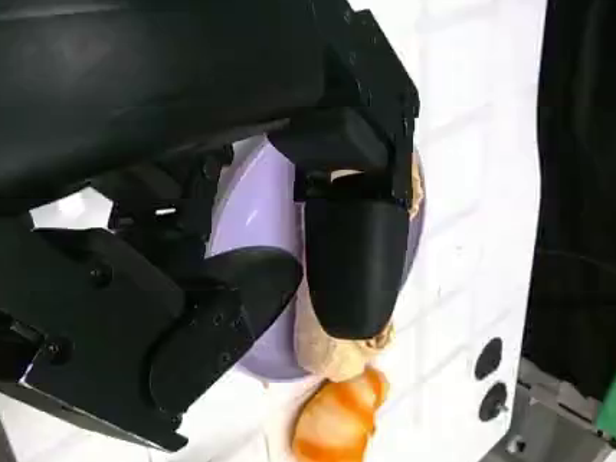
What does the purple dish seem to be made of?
It seems to be made of smooth plastic.

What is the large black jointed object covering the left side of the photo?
It is the robot's gripper.

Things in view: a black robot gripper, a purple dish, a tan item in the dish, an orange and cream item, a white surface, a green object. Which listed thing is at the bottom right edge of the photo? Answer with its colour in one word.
Green

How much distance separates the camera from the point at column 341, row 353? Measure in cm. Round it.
38

